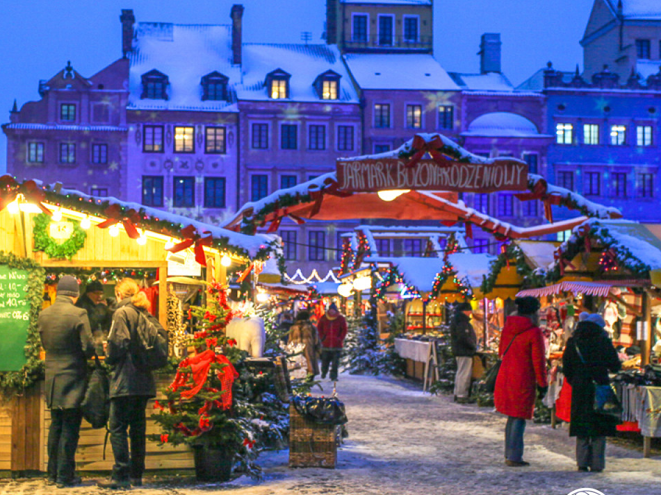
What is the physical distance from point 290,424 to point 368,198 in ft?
20.3

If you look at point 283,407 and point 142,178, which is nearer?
point 283,407

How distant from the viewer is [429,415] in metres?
16.9

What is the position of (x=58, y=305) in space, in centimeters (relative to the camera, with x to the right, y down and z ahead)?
(-244, 53, 952)

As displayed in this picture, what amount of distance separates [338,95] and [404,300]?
80.1 ft

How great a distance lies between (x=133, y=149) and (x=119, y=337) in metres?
42.3

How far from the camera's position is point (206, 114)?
51.6 metres

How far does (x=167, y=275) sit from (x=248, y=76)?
44476 mm

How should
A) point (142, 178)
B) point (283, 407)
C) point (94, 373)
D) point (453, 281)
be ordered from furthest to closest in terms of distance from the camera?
point (142, 178) > point (453, 281) > point (283, 407) > point (94, 373)

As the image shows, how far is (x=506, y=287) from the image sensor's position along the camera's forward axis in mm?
19354

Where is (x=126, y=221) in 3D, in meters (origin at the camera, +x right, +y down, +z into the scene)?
(-1.90, -0.24, 9.92)

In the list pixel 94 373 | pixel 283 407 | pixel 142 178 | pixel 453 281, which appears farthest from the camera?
pixel 142 178

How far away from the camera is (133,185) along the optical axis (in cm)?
5051

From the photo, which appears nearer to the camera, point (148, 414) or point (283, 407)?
point (148, 414)

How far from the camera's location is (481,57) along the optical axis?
59577mm

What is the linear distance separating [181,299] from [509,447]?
370cm

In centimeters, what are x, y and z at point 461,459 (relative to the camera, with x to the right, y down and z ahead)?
(140, 228, 1168)

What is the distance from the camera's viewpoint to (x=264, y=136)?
52.2m

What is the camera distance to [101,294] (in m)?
11.0

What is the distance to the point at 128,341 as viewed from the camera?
941 centimetres

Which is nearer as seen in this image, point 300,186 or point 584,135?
point 300,186

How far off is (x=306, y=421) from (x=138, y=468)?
1.92 meters

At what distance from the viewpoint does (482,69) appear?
5914 centimetres
